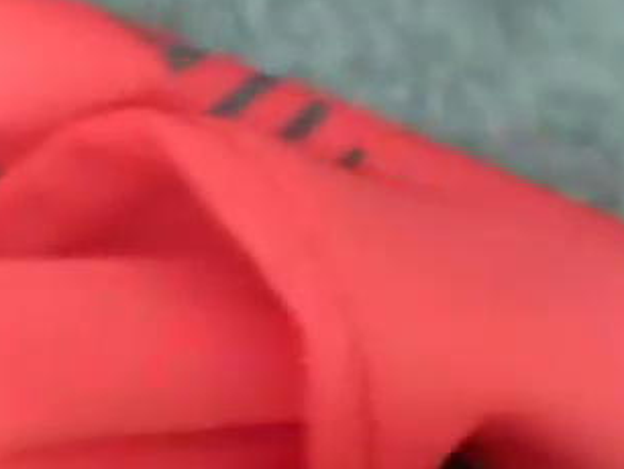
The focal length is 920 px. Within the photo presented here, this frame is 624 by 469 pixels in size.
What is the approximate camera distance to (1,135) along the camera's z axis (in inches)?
3.58

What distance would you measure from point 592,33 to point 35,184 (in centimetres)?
6.2

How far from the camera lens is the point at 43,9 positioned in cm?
9.0

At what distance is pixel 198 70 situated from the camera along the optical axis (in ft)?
0.315

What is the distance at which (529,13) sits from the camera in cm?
10.5

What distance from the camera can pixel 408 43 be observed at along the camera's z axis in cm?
10.4

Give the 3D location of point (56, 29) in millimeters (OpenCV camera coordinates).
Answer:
(-25, -20, 90)

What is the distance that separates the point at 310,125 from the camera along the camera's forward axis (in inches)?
3.93

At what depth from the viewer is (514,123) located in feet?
0.360

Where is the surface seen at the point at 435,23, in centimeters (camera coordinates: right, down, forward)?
(1.3, -2.2, 10.3)

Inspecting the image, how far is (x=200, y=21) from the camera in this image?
0.326 feet

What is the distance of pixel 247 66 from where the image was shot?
3.92 inches

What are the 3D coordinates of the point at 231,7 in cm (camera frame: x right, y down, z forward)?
(-0.9, -2.4, 9.9)
